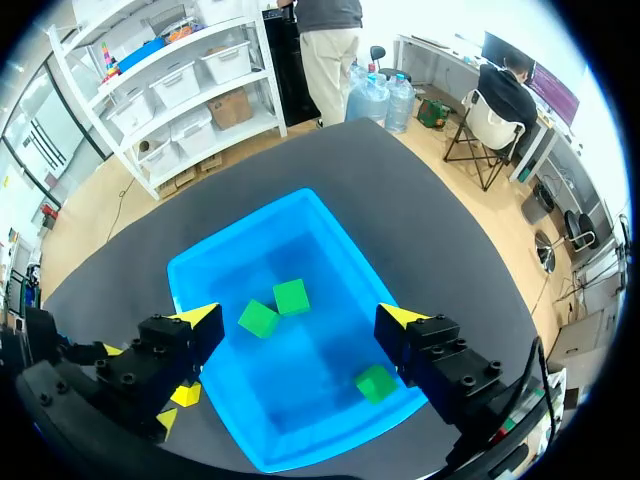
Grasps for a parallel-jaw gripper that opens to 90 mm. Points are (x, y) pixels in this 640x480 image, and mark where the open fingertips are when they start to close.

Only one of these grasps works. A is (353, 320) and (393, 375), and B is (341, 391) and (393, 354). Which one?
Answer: B

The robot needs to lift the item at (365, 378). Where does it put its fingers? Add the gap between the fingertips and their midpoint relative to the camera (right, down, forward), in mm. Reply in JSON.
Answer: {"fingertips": [[357, 361], [385, 401]], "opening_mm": 58, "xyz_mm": [64, 149, 165]}

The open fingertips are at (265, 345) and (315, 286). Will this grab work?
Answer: Yes

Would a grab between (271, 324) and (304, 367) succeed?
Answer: No

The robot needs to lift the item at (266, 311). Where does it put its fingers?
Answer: [[266, 291], [291, 329]]

